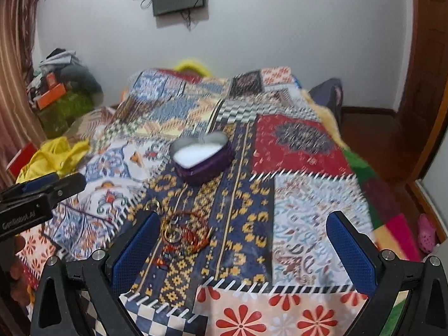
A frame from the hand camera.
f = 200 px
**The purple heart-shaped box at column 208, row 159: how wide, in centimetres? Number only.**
8.7

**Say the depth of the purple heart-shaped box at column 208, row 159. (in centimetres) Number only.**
26.3

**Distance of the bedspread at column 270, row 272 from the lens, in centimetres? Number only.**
15.7

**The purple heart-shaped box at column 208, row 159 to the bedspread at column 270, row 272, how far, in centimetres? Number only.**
16.4

